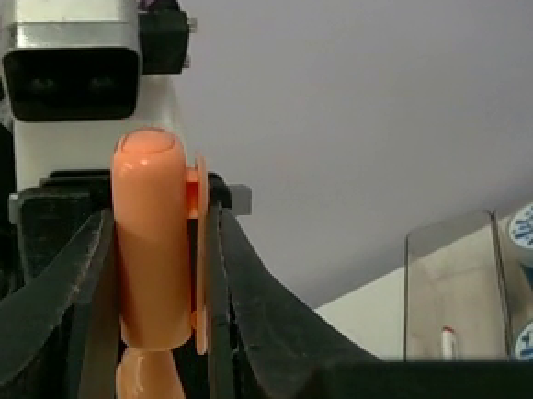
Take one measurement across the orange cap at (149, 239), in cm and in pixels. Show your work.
Real span ≈ 1.2 cm
Edges: (118, 241), (188, 238)
Apparent span = √((188 - 118)² + (241 - 238)²) = 70 px
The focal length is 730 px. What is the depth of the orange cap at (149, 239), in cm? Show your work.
Depth = focal length · real span / apparent span = 730 · 1.2 / 70 = 12.5 cm
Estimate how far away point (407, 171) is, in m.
0.707
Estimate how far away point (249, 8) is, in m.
0.644
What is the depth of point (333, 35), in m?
0.653
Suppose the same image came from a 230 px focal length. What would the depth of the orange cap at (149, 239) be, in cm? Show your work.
Depth = focal length · real span / apparent span = 230 · 1.2 / 70 = 3.9 cm
